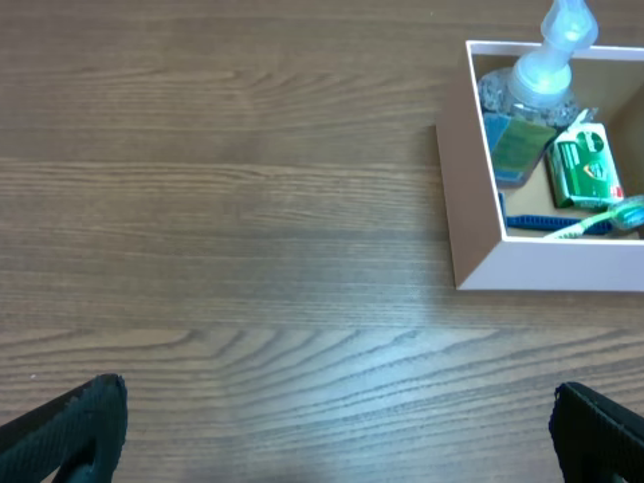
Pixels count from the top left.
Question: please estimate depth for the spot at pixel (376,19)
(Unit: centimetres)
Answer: approximately 51.8 centimetres

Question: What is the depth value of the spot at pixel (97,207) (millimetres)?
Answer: approximately 400 millimetres

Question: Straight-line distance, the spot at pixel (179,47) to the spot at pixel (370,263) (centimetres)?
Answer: approximately 32.8 centimetres

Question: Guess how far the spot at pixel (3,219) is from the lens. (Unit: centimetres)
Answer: approximately 39.4 centimetres

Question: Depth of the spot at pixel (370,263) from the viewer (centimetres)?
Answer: approximately 38.1 centimetres

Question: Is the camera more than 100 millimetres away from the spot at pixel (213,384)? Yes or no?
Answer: yes

